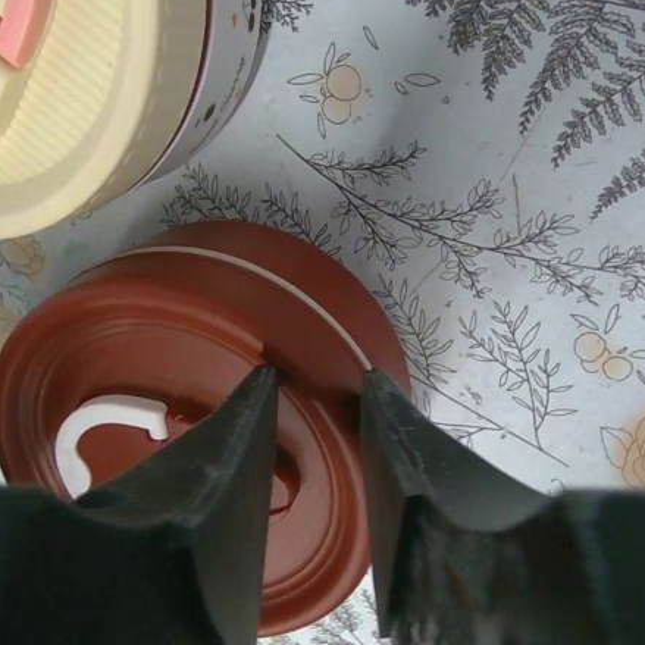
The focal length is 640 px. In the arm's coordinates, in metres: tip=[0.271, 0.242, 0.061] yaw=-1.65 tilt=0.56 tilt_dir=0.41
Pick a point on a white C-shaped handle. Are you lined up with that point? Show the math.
White C-shaped handle: at (127, 410)
Spot straight below the gripper: (318, 377)
Gap right in the image ≈ -0.047 m
Gap up in the image ≈ -0.011 m
Image right, in the arm's axes = (cos(yaw), sin(yaw)) = (cos(-1.65), sin(-1.65)) = (-0.079, -0.997)
Image up, in the arm's axes = (-sin(yaw), cos(yaw)) = (0.997, -0.079)
Move = gap right × image right + gap up × image up = -0.047 × (-0.079, -0.997) + (-0.011) × (0.997, -0.079) = (-0.007, 0.048) m
New position = tip + move = (0.271, 0.242) + (-0.007, 0.048) = (0.264, 0.290) m
Length of the move = √((-0.007)² + 0.048²) = 0.049 m
Lined up (within 0.02 m)? 0.049 ≥ 0.02, so no
